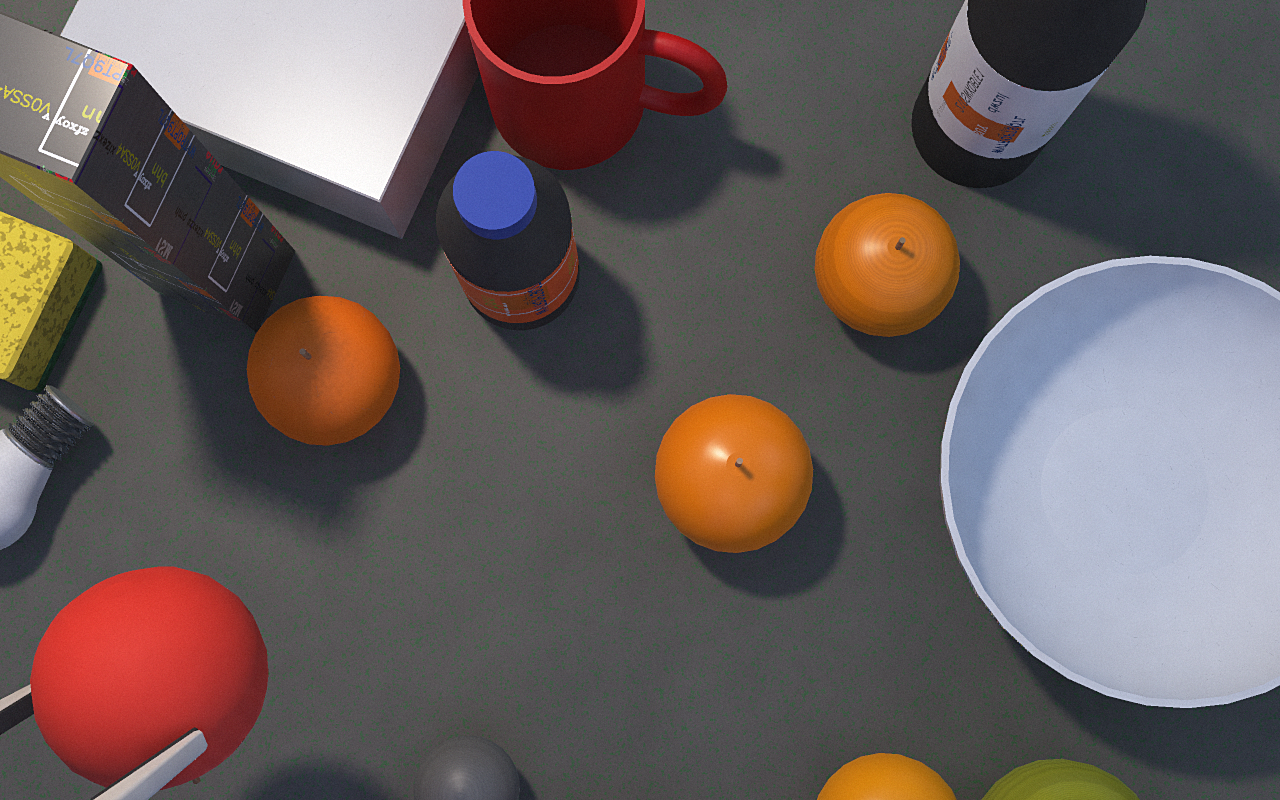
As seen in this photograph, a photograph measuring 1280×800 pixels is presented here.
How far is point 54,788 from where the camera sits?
609 mm

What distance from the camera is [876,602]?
0.621m

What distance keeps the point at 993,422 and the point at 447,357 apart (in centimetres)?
23.9

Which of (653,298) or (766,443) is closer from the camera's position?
(766,443)

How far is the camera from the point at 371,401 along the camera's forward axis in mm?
593

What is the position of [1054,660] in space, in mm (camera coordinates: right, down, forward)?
(161, 101, 561)

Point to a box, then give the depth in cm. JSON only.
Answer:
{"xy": [131, 176], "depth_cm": 46.9}

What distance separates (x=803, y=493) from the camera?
0.585m

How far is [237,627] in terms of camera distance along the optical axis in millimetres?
467

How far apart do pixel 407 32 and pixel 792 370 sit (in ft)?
0.720

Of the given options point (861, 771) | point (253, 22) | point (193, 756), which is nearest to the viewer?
point (193, 756)

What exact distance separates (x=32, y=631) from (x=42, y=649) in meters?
0.179

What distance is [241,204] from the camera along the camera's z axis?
1.859ft

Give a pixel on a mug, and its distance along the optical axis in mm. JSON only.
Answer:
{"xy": [590, 98], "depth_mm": 577}

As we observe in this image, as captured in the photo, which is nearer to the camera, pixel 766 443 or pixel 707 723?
pixel 766 443

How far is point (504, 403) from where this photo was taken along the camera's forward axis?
637 millimetres

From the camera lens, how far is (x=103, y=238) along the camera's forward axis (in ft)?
1.756

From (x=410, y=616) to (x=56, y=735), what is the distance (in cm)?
19.2

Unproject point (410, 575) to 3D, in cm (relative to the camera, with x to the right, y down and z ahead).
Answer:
(-9.9, 7.6, 62.4)
